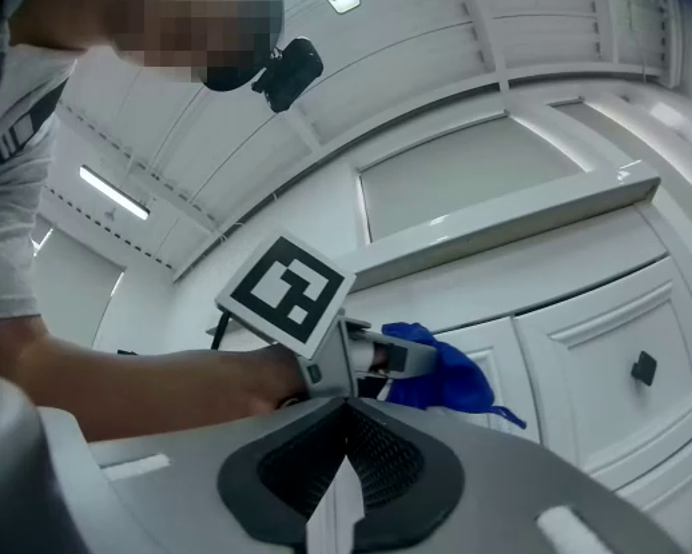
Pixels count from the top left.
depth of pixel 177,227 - 261 centimetres
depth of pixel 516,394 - 15 centimetres
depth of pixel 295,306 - 11 centimetres
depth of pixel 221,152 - 188 centimetres
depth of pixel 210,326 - 46 centimetres
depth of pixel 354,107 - 166 centimetres
